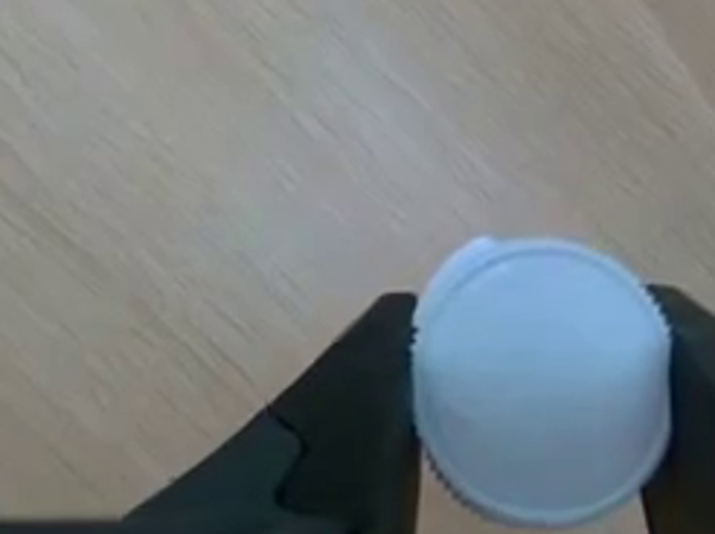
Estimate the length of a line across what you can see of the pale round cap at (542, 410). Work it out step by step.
Actual span ≈ 2.8 cm
Edge pixels: (542, 239), (542, 526)
Apparent span = 526 − 239 = 287 px
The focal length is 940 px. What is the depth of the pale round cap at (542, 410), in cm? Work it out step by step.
Distance from the camera = focal length × actual span / apparent span = 940 × 2.8 / 287 = 9.2 cm
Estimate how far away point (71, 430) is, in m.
0.148
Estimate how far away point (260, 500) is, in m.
0.061
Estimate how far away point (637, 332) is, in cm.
9.2
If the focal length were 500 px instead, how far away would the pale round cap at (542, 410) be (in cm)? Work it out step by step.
Distance from the camera = focal length × actual span / apparent span = 500 × 2.8 / 287 = 4.9 cm
